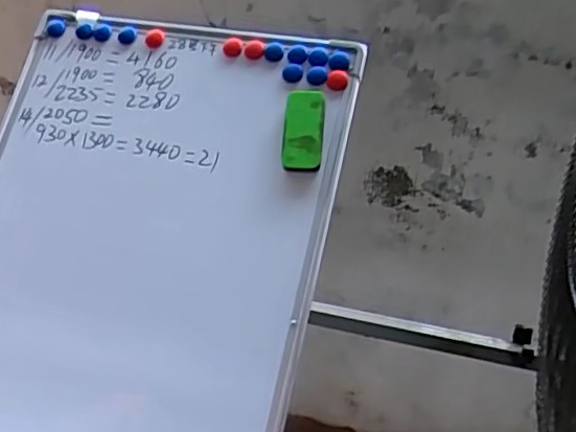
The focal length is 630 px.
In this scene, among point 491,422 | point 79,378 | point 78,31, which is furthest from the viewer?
point 491,422

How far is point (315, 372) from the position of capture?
1.702 meters

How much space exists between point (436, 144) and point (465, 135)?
0.062 m

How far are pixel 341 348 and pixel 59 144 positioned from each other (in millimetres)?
983

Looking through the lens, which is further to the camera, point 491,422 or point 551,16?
point 491,422

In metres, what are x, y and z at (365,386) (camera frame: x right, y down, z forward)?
(0.204, 0.450, 1.681)

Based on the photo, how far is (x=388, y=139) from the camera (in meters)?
1.357

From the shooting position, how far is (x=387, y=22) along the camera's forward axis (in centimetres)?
125.5

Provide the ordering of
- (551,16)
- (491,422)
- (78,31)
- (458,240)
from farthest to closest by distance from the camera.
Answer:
(491,422) > (458,240) > (551,16) > (78,31)

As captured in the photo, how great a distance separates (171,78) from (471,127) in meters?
0.714

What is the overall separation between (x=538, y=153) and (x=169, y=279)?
2.822ft

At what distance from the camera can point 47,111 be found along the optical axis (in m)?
0.906

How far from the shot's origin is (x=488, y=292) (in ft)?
4.766

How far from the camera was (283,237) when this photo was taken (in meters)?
0.803

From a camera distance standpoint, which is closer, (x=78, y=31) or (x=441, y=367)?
(x=78, y=31)

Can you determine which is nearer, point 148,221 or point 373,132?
point 148,221

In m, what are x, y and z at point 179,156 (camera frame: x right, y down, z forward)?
(-0.147, -0.081, 0.851)

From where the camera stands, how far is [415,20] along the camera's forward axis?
4.127 ft

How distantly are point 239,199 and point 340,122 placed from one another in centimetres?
16.7

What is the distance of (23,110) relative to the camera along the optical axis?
909mm

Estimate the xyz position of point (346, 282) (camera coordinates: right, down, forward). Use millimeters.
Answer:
(141, 162, 1539)

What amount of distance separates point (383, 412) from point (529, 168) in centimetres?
76.5

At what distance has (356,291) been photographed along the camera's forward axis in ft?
5.051
